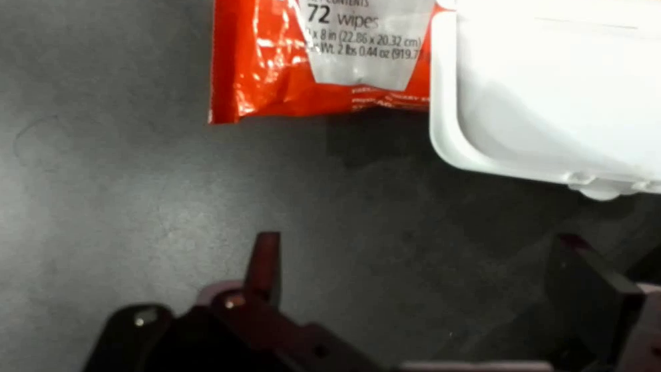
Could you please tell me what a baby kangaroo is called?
A baby kangaroo is called a joey.

I want to know how far the spot at 600,210 is from the camera. (Unit: centimeters) A rough figure will do.
Around 23 cm.

Say how far the spot at 142,53 is from the spot at 581,301. (Unit: centimeters) A rough figure will do.
Roughly 20 cm in a straight line.

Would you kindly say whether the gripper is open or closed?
It is open.

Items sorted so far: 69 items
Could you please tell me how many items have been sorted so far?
So far, 69 items have been sorted.

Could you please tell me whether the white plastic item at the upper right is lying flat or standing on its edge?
It appears to be lying flat on the surface.

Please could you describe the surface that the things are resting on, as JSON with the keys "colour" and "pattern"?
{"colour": "dark grey", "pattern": "plain"}

What is the Euclidean distance between the packet at 272,46 and the spot at 600,210, in centimeters? A rough figure will do.
I'd say 17 cm.

